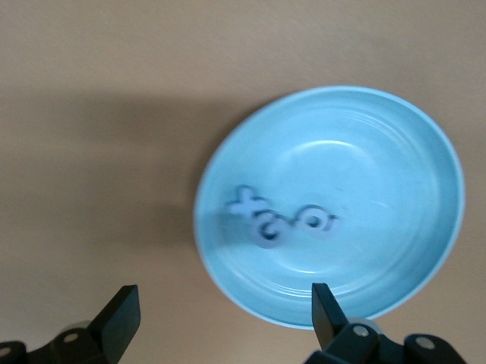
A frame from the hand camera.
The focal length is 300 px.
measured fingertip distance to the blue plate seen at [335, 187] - 11.8 cm.
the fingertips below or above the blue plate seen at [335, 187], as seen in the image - Below.
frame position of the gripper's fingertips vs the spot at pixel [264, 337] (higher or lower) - Higher.
